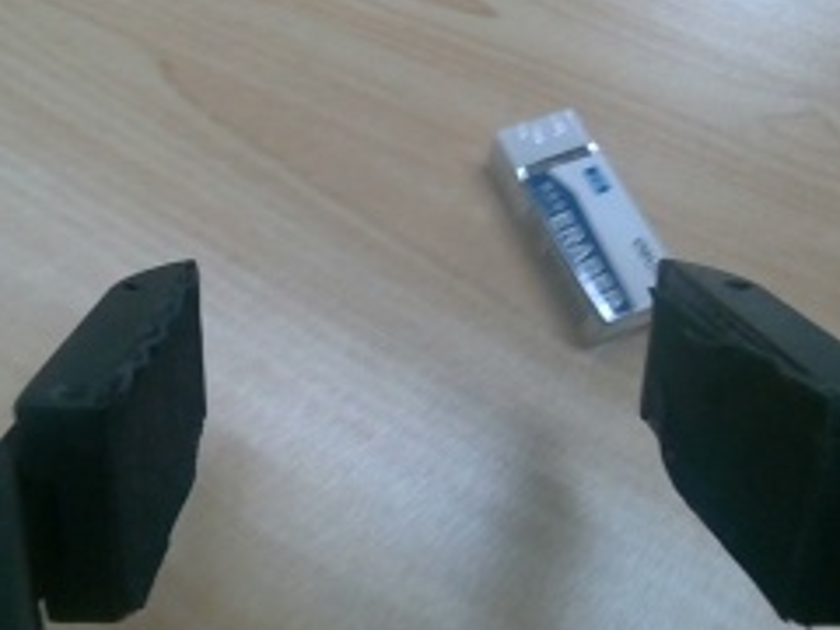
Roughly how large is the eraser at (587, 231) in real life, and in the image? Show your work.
Physical size ≈ 4.4 cm
Opposite edges: (529, 120), (637, 324)
Apparent size = √((637 - 529)² + (324 - 120)²) = 231 px
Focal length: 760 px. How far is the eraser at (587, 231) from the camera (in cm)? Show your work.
Distance = focal length × physical size / apparent size = 760 × 4.4 / 231 = 14.5 cm
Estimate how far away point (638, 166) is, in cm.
15.9
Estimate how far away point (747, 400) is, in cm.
7.7
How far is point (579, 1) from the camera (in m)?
0.179
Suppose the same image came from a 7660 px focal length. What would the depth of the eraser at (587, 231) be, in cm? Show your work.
Distance = focal length × physical size / apparent size = 7660 × 4.4 / 231 = 145.9 cm
